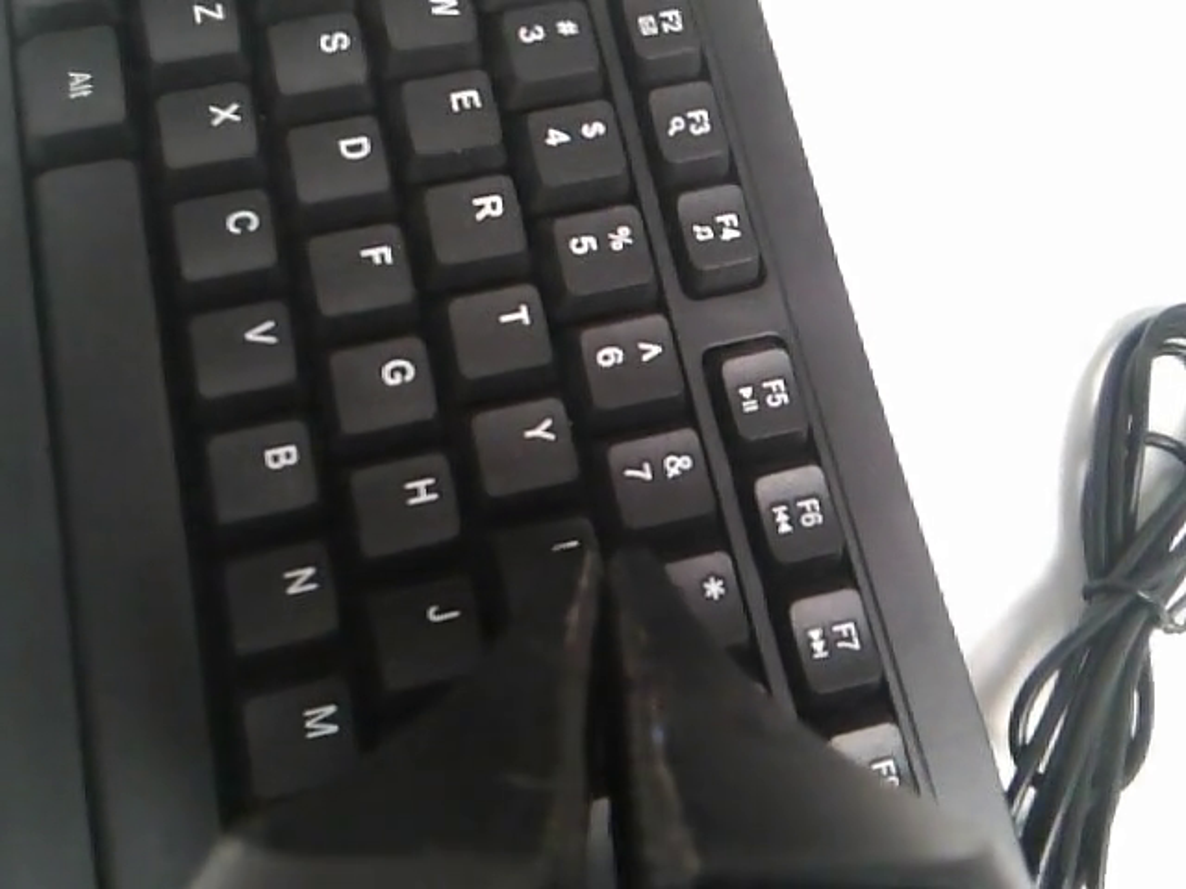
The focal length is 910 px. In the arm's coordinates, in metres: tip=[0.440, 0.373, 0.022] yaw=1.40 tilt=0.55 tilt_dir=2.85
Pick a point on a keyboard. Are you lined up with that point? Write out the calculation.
Keyboard: pixel (373, 278)
Going straight down, the gripper lands at: (595, 655)
Offset right in the image ≈ -0.035 m
Offset up in the image ≈ 0.056 m
Image right, in the arm's axes = (cos(yaw), sin(yaw)) = (cos(1.40), sin(1.40)) = (0.170, 0.985)
Image up, in the arm's axes = (-sin(yaw), cos(yaw)) = (-0.985, 0.170)
Move = offset right × image right + offset up × image up = -0.035 × (0.170, 0.985) + 0.056 × (-0.985, 0.170) = (-0.061, -0.025) m
New position = tip + move = (0.440, 0.373) + (-0.061, -0.025) = (0.379, 0.348) m
Distance to move = √((-0.061)² + (-0.025)²) = 0.066 m
Lined up (within 0.02 m)? 0.066 ≥ 0.02, so no
